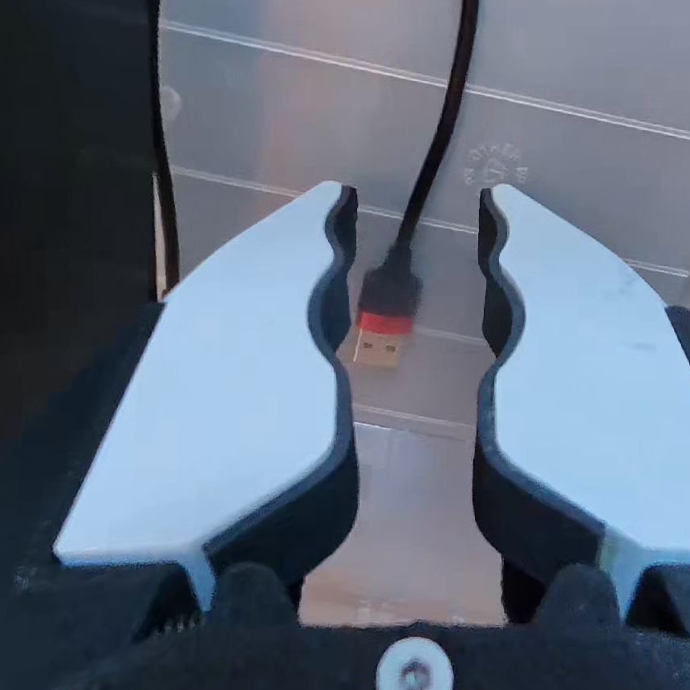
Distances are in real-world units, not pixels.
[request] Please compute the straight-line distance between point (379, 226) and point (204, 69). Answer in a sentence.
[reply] Taking depth into account, point (379, 226) and point (204, 69) are 0.053 m apart.
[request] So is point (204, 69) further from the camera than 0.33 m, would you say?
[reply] No.
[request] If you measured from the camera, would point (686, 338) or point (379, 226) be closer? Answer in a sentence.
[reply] When point (686, 338) and point (379, 226) are compared by distance to the camera, the closer is point (686, 338).
